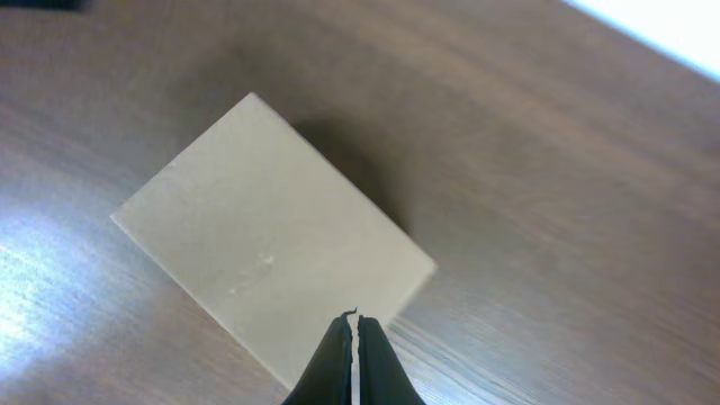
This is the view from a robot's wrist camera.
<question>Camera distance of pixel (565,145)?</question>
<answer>0.379 m</answer>
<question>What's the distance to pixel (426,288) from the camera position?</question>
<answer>0.372 m</answer>
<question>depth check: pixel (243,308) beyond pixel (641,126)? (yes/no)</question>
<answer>no</answer>
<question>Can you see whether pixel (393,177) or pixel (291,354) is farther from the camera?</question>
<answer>pixel (393,177)</answer>
